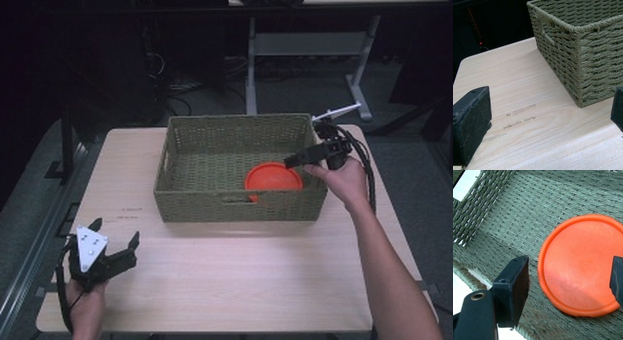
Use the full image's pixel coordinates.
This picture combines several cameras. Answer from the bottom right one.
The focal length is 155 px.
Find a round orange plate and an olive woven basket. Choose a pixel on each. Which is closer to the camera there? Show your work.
Round orange plate: pixel (587, 262), depth ≈ 22.2 cm
Olive woven basket: pixel (458, 223), depth ≈ 32.4 cm
Comparison: 22.2 < 32.4
Closer to the camera: round orange plate
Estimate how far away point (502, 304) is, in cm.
7.2
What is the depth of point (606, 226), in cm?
22.5
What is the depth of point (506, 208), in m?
0.353
